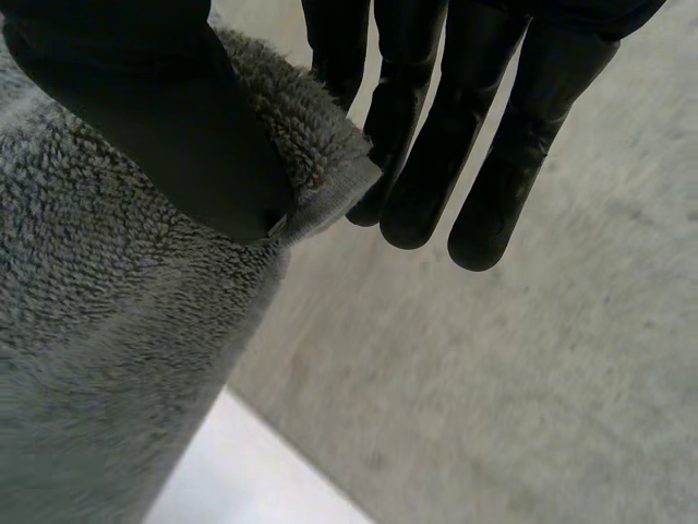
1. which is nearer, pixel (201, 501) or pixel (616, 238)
Pixel (201, 501)
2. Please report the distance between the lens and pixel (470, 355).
61.7cm
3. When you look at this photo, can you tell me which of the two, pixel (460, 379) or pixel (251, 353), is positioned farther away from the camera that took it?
Pixel (251, 353)
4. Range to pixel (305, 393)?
68.7cm
